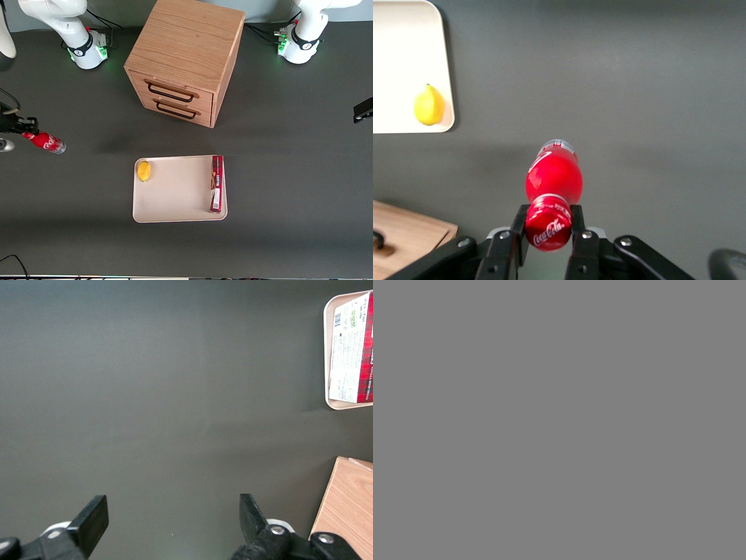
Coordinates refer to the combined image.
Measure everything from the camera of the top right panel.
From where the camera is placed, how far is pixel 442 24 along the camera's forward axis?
0.460m

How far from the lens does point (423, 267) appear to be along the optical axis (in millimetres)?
86

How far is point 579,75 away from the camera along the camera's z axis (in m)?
0.491

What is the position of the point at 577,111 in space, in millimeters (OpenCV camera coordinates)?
(34, -66, 509)

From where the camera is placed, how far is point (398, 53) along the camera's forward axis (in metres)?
0.470

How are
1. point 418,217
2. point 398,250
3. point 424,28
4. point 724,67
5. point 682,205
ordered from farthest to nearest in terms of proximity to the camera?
point 682,205 → point 418,217 → point 724,67 → point 424,28 → point 398,250

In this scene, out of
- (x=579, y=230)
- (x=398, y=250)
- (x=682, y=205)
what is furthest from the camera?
(x=682, y=205)

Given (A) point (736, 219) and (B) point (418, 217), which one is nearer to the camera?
(B) point (418, 217)

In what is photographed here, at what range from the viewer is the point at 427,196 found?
54.4 centimetres

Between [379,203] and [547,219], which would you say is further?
[379,203]

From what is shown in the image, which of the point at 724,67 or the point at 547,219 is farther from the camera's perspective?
the point at 724,67

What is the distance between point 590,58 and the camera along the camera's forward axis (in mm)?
484

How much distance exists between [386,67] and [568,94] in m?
0.396

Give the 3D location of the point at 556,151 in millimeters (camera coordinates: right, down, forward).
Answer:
(-5, 9, 200)

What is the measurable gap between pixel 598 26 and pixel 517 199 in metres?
0.434

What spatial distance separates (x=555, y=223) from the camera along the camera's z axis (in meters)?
0.122

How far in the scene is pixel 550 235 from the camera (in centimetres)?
12.3

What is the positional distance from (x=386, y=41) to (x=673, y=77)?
2.025 ft

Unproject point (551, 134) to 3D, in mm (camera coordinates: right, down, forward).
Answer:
(-24, -14, 519)

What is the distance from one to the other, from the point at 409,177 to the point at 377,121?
0.144 meters

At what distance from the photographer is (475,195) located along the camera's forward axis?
54.8cm

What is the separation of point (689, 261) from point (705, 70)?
1.652 ft

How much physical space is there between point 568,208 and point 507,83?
16.31 inches
